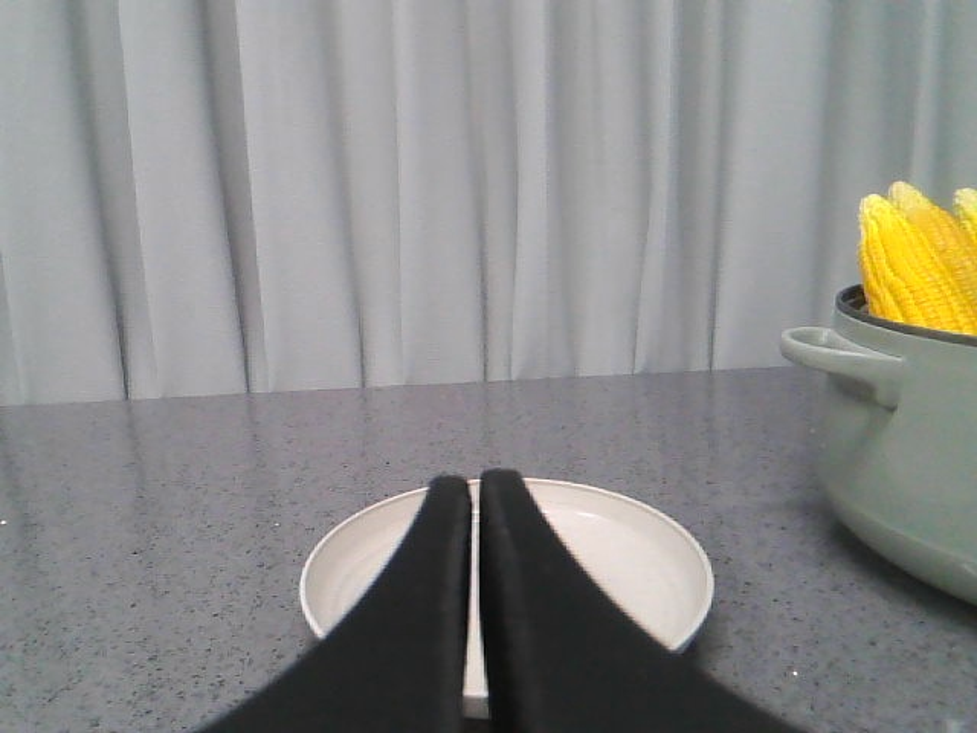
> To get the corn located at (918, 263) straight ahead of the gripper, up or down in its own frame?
In gripper coordinates, the vertical direction toward the corn located at (918, 263) is down.
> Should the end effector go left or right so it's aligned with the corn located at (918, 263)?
Going by the photo, right.
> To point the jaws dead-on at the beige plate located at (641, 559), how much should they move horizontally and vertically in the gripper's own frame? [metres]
Move the gripper 0.091 metres right and 0.180 metres down.
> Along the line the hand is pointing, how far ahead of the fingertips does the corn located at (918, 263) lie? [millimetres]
That'd be 294 millimetres.
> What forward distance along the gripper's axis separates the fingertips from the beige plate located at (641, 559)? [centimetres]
Around 21.8 centimetres to go.
